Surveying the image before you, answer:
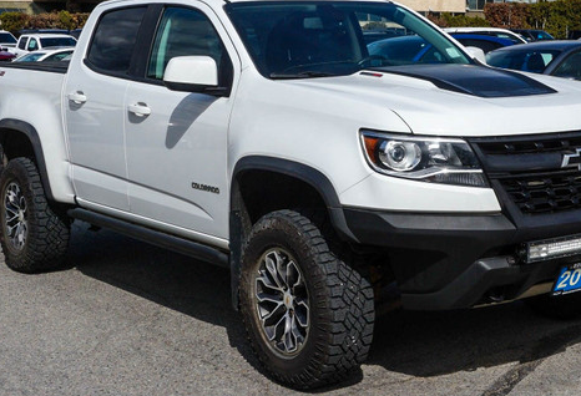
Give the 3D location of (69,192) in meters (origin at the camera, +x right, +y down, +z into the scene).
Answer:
(-1.48, -0.04, 7.23)

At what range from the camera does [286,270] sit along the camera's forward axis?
5.16m

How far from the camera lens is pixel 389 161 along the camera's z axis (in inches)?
185

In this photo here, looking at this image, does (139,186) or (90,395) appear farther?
(139,186)

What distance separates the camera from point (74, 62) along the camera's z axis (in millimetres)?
7203

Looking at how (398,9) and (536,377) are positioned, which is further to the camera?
(398,9)

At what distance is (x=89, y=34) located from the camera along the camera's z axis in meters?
7.21

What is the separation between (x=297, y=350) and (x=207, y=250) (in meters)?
0.98

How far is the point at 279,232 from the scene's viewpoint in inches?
200

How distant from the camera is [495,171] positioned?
4.71 m

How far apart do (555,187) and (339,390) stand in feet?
4.60

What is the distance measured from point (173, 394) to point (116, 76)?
233cm

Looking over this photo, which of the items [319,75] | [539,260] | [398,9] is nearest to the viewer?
[539,260]

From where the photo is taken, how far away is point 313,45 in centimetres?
592

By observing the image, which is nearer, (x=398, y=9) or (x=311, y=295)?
(x=311, y=295)

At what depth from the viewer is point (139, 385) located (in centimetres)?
528

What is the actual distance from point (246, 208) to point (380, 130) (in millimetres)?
1104

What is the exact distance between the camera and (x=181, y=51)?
624 cm

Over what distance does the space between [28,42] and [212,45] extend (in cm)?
2963

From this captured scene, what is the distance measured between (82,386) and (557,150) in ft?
8.35

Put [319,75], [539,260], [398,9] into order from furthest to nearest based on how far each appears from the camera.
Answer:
[398,9]
[319,75]
[539,260]

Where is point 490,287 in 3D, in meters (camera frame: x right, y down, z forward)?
(0.90, 0.40, 4.78)

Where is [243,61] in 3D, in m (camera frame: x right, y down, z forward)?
(-0.24, -0.71, 5.62)
